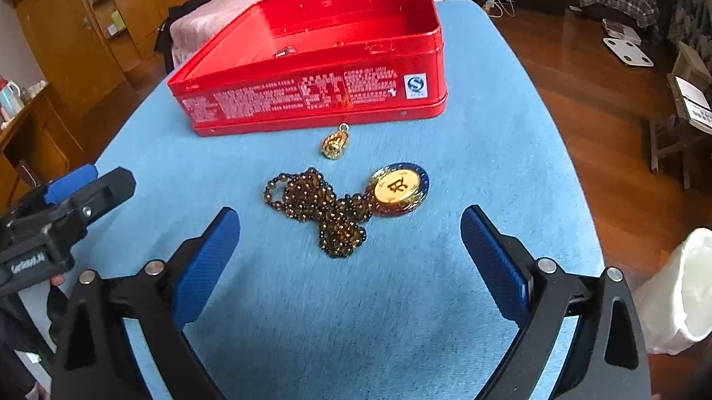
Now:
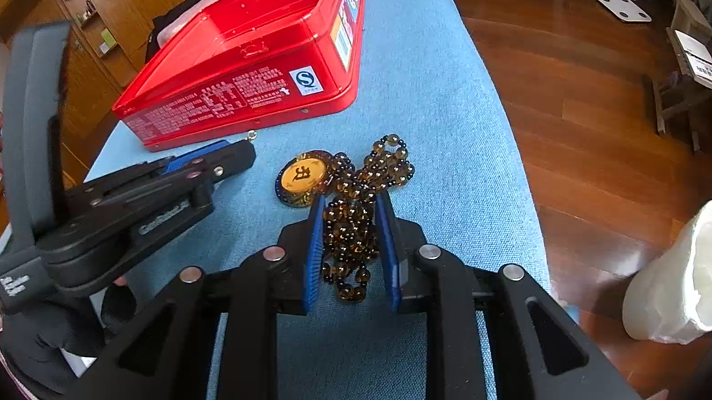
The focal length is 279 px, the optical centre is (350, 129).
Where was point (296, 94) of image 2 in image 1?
[402, 96]
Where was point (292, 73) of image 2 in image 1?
[406, 77]
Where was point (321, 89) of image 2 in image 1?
[425, 95]
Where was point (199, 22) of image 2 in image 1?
[252, 14]
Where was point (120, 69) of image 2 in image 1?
[125, 54]
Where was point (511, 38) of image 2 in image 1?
hidden
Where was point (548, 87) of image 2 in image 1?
hidden
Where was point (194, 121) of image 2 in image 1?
[275, 109]
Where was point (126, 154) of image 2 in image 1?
[161, 136]
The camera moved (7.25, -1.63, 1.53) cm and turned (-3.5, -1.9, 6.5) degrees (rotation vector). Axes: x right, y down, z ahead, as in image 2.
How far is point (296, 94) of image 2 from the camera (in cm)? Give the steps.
Same point in image 1: (402, 96)
Lens distortion: small
Without the rotation = (402, 96) rotated by (3.5, 1.9, -6.5) degrees = (407, 72)
Parallax in x = 407 − 296 = 111 px
Pixels from centre = 407 − 350 = 57 px
Depth = (focal length × move right − pixels from centre × move ahead) / parallax = (279 × 7.25 − 57 × 1.53) / 111 = (2022.75 − 87.21) / 111 = 1935.54 / 111 = 17.4 cm
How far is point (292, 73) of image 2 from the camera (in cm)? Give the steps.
Same point in image 1: (406, 77)
Lens distortion: small
Without the rotation = (406, 77) rotated by (3.5, 1.9, -6.5) degrees = (409, 52)
Parallax in x = 409 − 292 = 117 px
Pixels from centre = 409 − 350 = 59 px
Depth = (focal length × move right − pixels from centre × move ahead) / parallax = (279 × 7.25 − 59 × 1.53) / 117 = (2022.75 − 90.27) / 117 = 1932.48 / 117 = 16.5 cm
